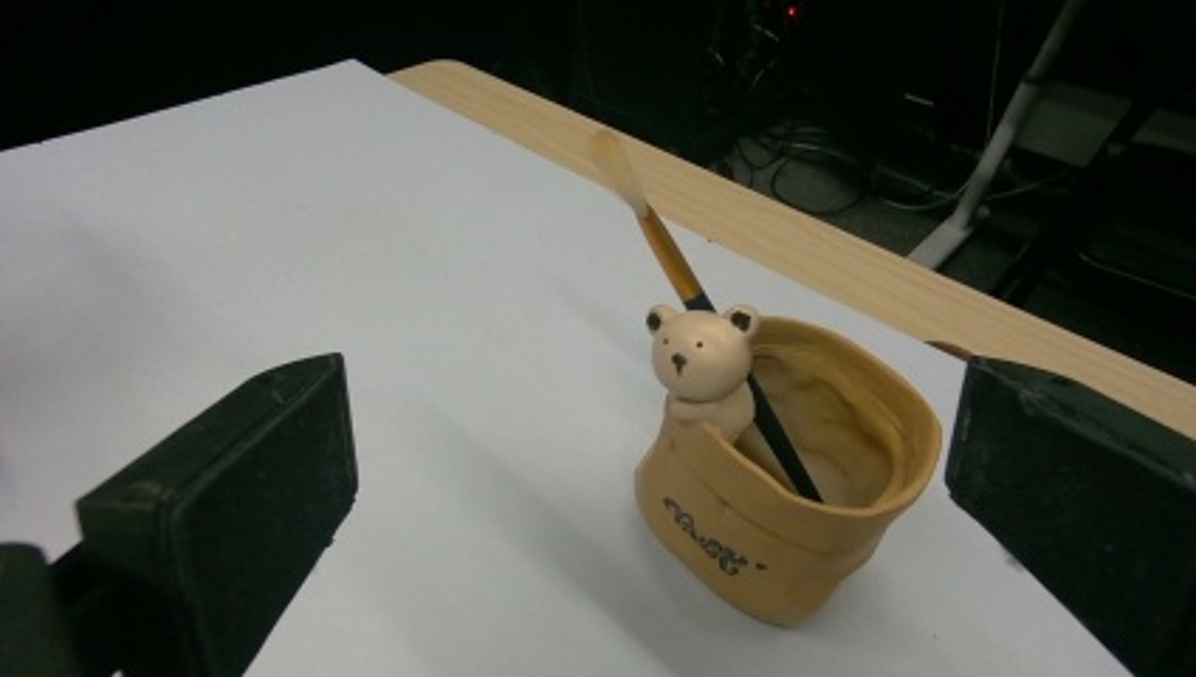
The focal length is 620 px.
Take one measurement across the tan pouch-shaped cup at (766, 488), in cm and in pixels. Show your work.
Physical span ≈ 9.3 cm
Edge pixels: (688, 567), (888, 368)
Span in the image = √((888 − 688)² + (567 − 368)²) = 282 px
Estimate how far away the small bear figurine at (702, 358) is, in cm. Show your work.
Physical span ≈ 3.0 cm
Edge pixels: (702, 311), (702, 418)
Span in the image = 418 − 311 = 107 px
Depth = focal length × physical span / span in the image = 620 × 3.0 / 107 = 17.4 cm
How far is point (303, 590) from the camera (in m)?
0.213
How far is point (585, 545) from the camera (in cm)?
22.9
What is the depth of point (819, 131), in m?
1.887
